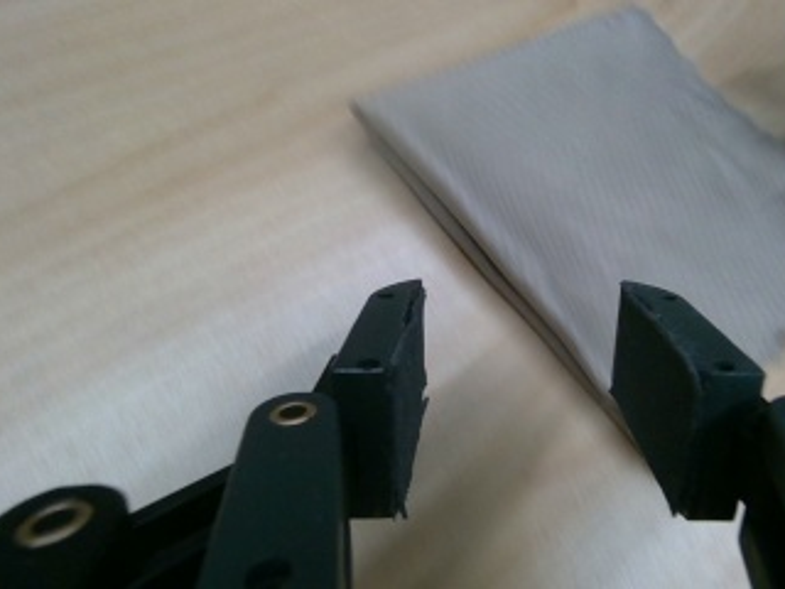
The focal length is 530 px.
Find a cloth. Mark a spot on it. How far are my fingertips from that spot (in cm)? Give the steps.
Where the fingertips would meet: pixel (514, 330), depth ≈ 11.4 cm
Cloth: pixel (589, 170), depth ≈ 16.6 cm
Forward = object depth − fingertip depth = 16.6 − 11.4 = 5.2 cm
Right of the fingertips ≈ 2.8 cm
Down from the fingertips ≈ -4.6 cm
Distance = √(forward² + right² + down²) = √(5.2² + 2.8² + (-4.6)²) = 7.5 cm
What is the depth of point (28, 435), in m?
0.104
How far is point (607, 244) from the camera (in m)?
0.154
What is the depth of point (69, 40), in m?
0.155
